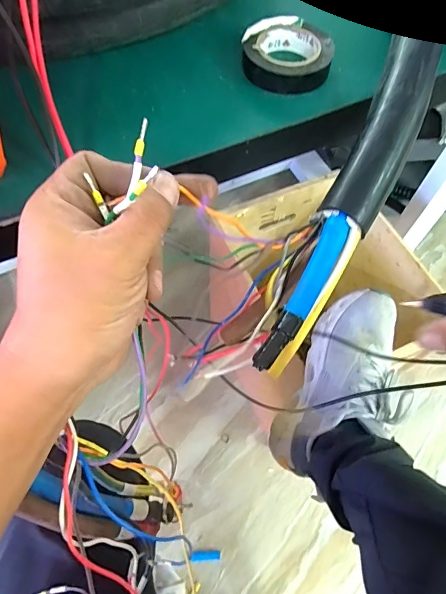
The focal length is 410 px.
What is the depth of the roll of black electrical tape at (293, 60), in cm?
33.9
